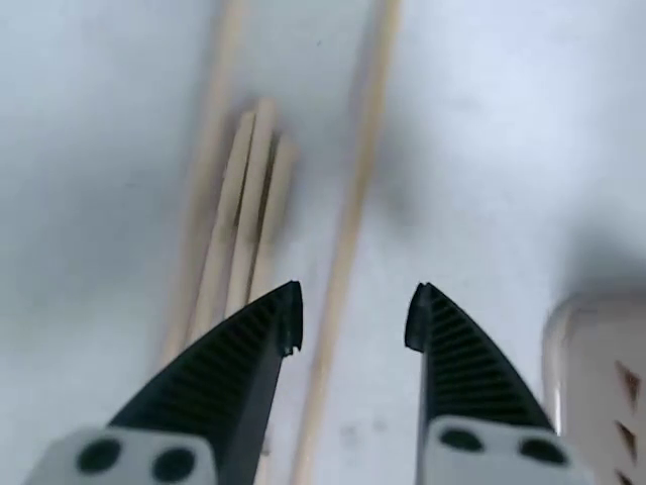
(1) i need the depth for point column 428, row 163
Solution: 156 mm.
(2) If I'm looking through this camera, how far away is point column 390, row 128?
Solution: 153 mm.
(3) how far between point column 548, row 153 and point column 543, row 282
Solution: 47 mm.
